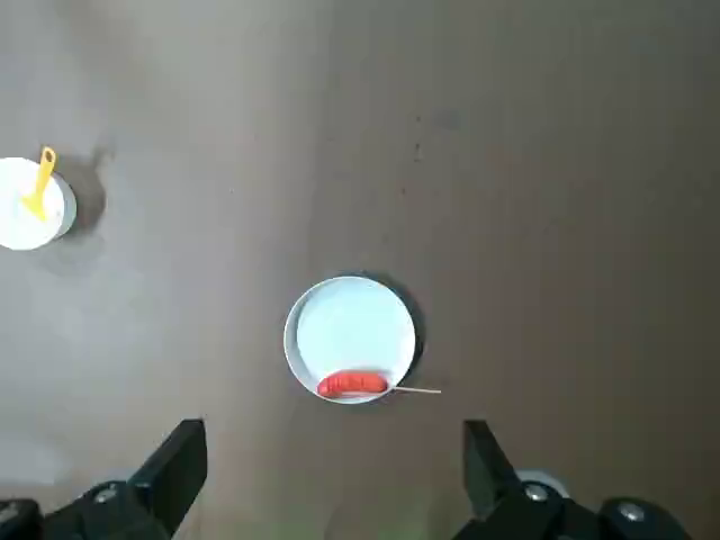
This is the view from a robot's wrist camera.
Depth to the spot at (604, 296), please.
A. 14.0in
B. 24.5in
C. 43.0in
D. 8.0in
B. 24.5in

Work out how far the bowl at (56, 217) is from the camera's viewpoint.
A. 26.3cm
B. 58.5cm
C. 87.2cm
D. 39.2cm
B. 58.5cm

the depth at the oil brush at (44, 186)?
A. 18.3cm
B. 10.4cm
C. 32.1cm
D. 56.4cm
D. 56.4cm

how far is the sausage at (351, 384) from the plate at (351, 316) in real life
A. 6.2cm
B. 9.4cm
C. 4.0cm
B. 9.4cm

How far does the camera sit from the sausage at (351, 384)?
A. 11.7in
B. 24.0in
B. 24.0in

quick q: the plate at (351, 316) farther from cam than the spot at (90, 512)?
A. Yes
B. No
A. Yes

